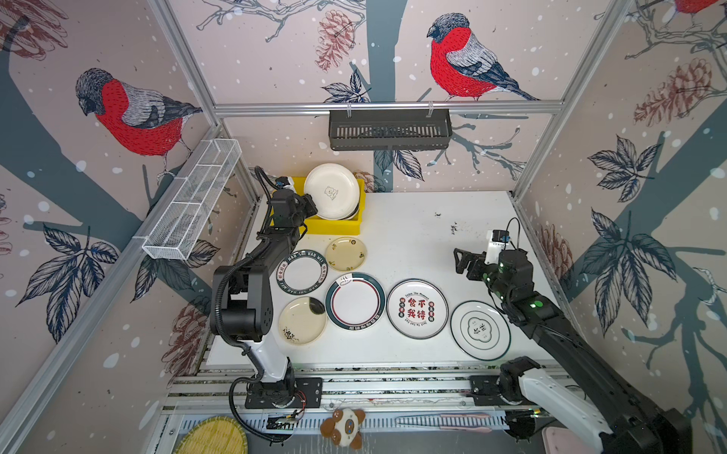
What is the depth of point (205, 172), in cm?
88.3
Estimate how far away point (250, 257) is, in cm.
54.1
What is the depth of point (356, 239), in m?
1.079
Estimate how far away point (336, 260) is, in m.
1.021
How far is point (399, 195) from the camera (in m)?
1.279
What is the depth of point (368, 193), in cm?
128.2
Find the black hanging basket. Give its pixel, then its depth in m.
(390, 129), 1.086 m
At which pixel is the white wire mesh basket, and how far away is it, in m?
(197, 190), 0.827 m
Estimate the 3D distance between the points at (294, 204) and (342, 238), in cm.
35.0
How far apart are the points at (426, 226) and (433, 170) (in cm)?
26.4
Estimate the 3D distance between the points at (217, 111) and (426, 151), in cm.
78.7
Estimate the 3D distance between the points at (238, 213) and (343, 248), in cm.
50.9
